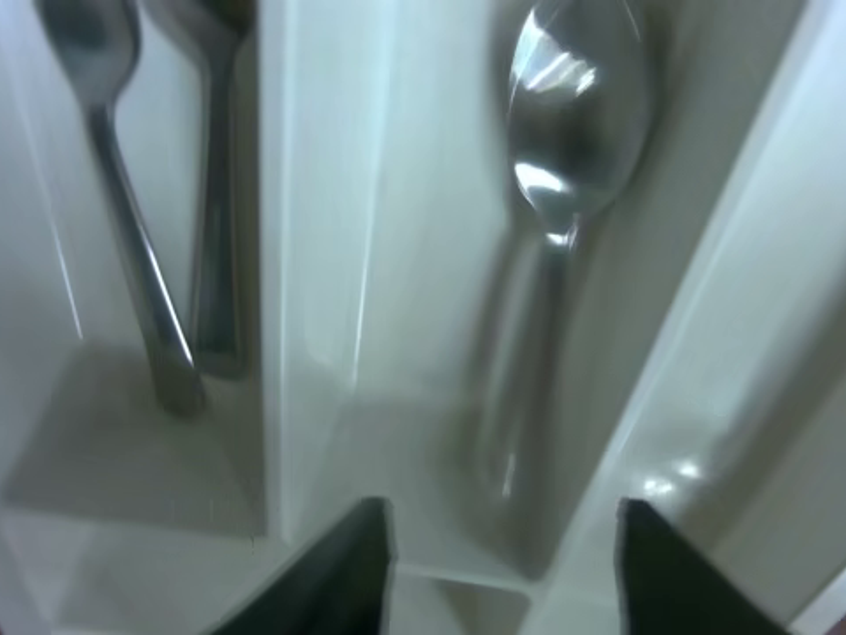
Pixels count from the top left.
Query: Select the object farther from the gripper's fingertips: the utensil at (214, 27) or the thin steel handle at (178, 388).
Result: the thin steel handle
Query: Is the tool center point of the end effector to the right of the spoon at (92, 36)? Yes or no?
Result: yes
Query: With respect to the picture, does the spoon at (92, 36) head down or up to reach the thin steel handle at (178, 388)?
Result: down
